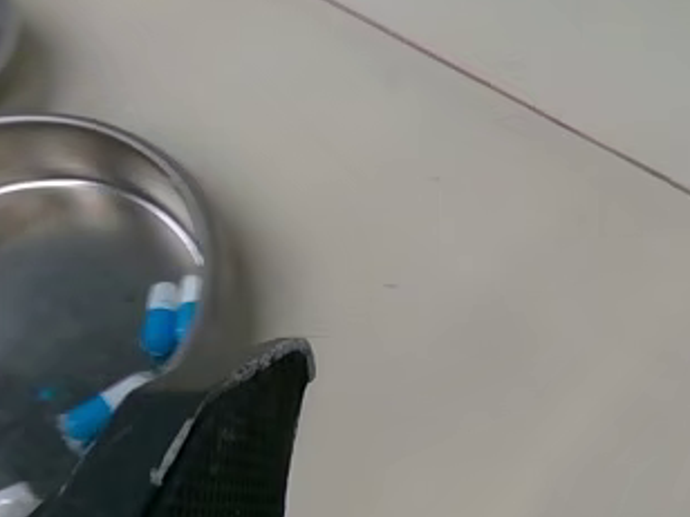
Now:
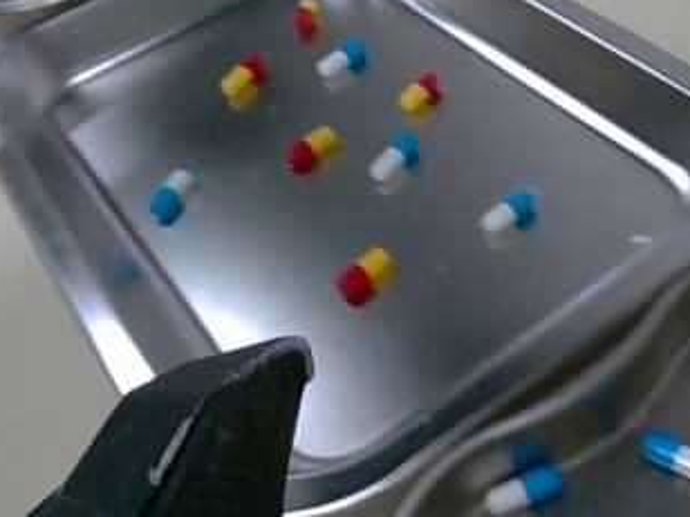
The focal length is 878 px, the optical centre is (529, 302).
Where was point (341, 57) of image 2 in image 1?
out of view
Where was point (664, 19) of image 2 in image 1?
out of view
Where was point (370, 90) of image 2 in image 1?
out of view
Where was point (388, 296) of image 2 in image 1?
out of view
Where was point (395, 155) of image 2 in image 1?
out of view
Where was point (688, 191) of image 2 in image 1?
out of view
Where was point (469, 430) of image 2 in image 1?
out of view
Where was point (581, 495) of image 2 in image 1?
out of view
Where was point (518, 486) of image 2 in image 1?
out of view
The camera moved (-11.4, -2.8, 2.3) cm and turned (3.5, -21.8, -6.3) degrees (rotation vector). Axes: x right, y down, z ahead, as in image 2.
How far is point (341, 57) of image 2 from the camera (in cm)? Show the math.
In image 1: out of view, so can't triangulate
Depth by eye ≈ 37.3 cm
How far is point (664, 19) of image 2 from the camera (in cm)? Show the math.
In image 1: out of view, so can't triangulate
Depth by eye ≈ 36.3 cm
